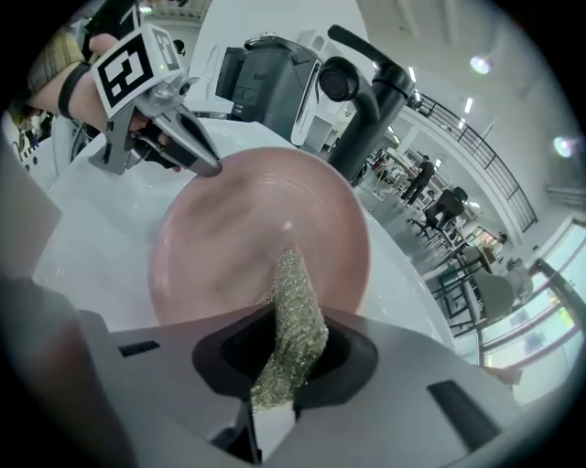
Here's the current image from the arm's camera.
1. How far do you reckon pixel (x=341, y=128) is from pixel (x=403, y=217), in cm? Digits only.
222.6
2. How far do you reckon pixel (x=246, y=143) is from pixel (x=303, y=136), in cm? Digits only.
120.9
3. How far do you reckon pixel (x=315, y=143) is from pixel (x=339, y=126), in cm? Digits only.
71.1
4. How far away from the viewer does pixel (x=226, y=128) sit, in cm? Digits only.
26.1
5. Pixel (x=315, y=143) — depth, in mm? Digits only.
2341
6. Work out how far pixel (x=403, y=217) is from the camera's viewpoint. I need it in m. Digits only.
2.270
